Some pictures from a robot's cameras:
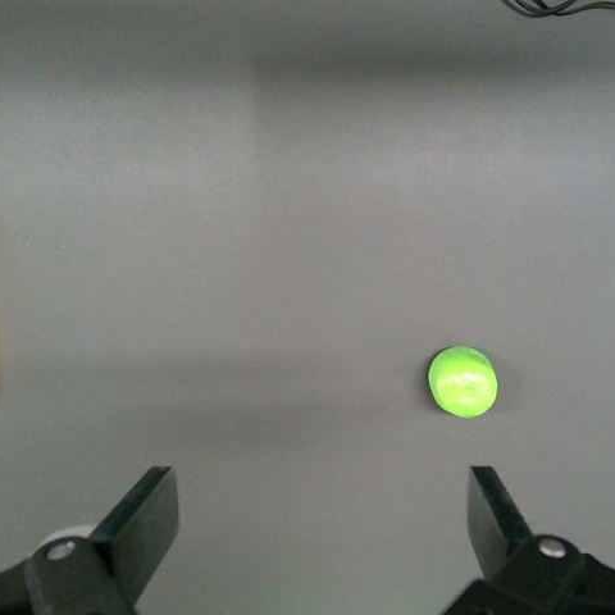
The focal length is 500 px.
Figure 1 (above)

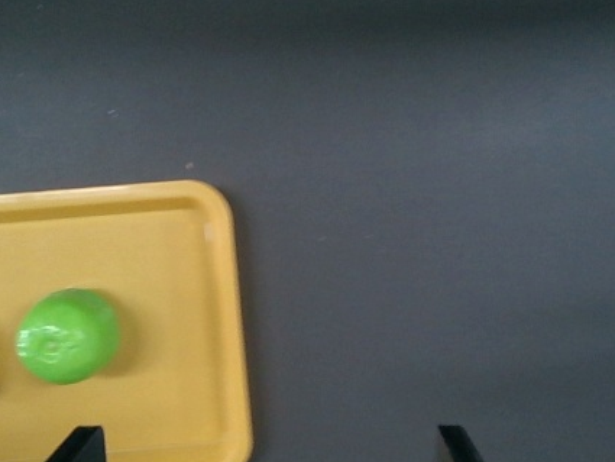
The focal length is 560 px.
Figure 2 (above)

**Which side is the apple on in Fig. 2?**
Left

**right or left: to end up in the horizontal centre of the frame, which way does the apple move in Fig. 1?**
Left

